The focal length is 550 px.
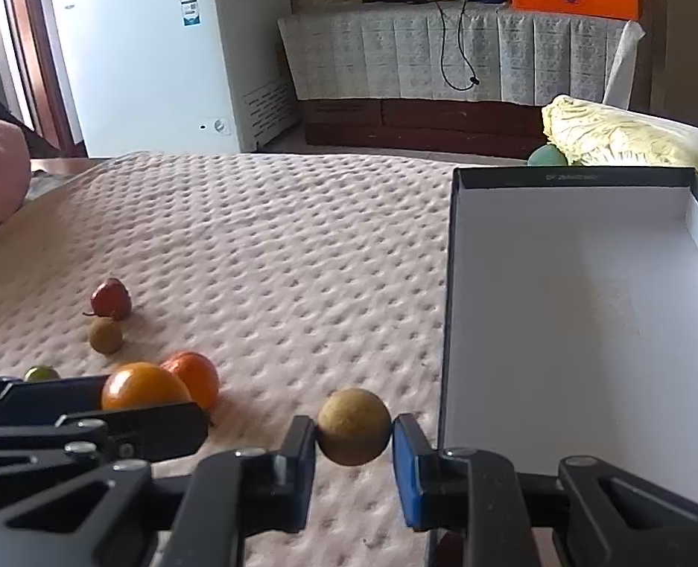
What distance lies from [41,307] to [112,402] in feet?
0.957

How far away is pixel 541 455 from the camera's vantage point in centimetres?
23.0

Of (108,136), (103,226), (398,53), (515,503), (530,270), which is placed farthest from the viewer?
(108,136)

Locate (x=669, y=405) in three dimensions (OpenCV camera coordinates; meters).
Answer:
(0.159, 0.060, 0.236)

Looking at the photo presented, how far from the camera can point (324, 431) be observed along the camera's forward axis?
5.41 inches

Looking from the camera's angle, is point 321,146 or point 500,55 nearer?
point 500,55

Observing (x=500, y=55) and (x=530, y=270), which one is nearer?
(x=530, y=270)

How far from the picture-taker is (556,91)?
5.250ft

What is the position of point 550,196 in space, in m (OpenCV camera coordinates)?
(0.136, -0.059, 0.353)

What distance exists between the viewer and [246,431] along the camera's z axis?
0.284 meters

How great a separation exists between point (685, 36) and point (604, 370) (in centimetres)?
199.3

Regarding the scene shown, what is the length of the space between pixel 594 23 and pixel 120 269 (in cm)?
154.7

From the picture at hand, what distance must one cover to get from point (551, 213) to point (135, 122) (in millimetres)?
2058

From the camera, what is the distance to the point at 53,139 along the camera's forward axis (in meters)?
2.221

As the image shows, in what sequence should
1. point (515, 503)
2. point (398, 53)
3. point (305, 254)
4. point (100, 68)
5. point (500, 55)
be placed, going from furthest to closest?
point (100, 68)
point (398, 53)
point (500, 55)
point (305, 254)
point (515, 503)

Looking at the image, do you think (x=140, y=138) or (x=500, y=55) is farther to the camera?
(x=140, y=138)

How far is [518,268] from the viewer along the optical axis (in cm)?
32.6

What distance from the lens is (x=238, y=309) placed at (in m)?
0.383

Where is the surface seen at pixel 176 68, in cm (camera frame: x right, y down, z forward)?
(-63.3, -78.9, 185.0)

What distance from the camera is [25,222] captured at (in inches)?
22.35

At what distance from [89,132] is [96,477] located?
2.443 metres

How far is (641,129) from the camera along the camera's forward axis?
399 mm

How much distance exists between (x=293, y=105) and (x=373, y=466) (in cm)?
216.8
